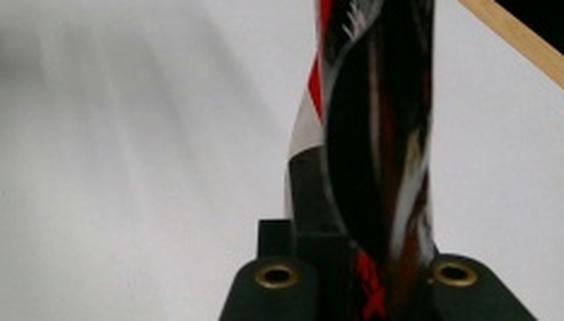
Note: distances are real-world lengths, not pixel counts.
A straight line from pixel (32, 146) to pixel (49, 44) would be 13 cm long.
The segment joining pixel (463, 1) and pixel (128, 298) has a length of 51 cm.
From the lens, pixel (128, 298) is about 31 cm away.
The distance from the camera to pixel (191, 124) is 42 cm.
Measured from the camera, the farther of pixel (463, 1) and pixel (49, 44) is pixel (463, 1).
Pixel (476, 150) is at a depth of 42 cm.
By my estimate, pixel (32, 146) is 39 cm from the camera.
